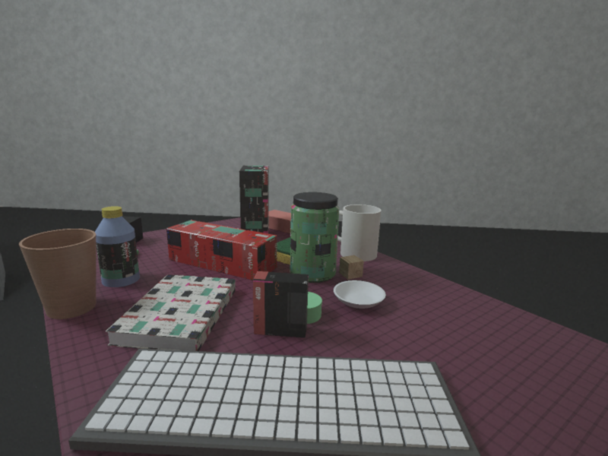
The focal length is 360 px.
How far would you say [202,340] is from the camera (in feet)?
1.539

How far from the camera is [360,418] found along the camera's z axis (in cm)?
34.1

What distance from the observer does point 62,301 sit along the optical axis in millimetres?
509

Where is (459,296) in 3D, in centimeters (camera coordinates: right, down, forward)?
(26.7, 11.7, 62.1)

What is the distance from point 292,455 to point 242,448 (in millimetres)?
43

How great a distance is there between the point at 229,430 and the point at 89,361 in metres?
0.220

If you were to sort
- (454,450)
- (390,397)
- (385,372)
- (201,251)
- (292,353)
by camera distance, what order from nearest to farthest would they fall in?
(454,450) → (390,397) → (385,372) → (292,353) → (201,251)

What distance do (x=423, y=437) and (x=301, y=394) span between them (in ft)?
0.393

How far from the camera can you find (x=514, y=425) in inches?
14.13

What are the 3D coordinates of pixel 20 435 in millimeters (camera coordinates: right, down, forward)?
(-952, 695, 1216)

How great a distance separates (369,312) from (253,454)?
294mm

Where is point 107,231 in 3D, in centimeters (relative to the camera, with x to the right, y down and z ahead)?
(-32.2, 0.6, 59.3)

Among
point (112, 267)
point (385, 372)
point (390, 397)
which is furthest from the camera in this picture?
point (112, 267)

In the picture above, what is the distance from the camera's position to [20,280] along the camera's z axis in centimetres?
230.1

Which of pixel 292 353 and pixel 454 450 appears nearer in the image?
pixel 454 450

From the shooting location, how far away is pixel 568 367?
447 mm

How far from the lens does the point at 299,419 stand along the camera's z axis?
33.8 cm

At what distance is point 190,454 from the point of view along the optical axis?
31.6cm

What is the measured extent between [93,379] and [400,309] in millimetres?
425

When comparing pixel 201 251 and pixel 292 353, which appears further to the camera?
pixel 201 251

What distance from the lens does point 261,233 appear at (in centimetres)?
70.1

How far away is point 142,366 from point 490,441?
1.190 feet

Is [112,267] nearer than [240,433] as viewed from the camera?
No
